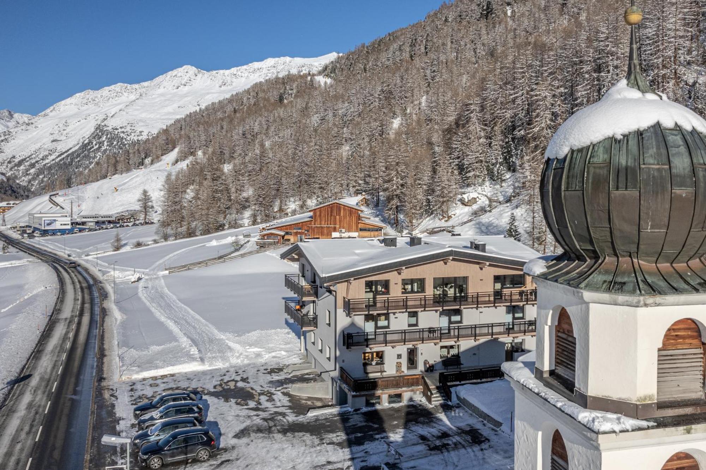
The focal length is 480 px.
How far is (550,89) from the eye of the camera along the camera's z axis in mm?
78562

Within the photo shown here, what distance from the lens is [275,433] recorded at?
2305cm

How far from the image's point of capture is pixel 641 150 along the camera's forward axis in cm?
623

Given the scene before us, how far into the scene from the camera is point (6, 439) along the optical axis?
2244 centimetres

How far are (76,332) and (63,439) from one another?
2133 cm

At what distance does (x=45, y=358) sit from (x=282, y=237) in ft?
147

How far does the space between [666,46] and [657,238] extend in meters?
82.2

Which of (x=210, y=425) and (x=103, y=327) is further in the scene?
(x=103, y=327)

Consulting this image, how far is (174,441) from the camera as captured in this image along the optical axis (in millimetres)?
20609

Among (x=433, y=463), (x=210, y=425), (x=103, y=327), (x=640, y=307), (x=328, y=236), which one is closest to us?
(x=640, y=307)

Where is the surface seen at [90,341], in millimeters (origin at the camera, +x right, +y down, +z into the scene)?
(-21361, 8622, 38656)

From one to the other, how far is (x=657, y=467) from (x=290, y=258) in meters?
33.1

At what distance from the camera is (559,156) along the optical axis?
279 inches

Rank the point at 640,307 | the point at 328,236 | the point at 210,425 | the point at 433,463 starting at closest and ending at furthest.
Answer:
the point at 640,307 < the point at 433,463 < the point at 210,425 < the point at 328,236

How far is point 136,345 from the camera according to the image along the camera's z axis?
1470 inches

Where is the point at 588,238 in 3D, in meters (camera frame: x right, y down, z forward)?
(3.39, 0.05, 6.84)

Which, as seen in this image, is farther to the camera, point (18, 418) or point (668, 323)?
point (18, 418)

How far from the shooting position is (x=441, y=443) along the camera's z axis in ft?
70.6

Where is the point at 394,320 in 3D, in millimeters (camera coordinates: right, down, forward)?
(2404, 4983, 27797)

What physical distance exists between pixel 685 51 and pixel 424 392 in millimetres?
74589

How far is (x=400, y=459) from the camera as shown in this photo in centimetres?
2006

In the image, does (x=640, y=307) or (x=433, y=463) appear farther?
(x=433, y=463)

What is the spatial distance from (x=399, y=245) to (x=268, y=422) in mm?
15663
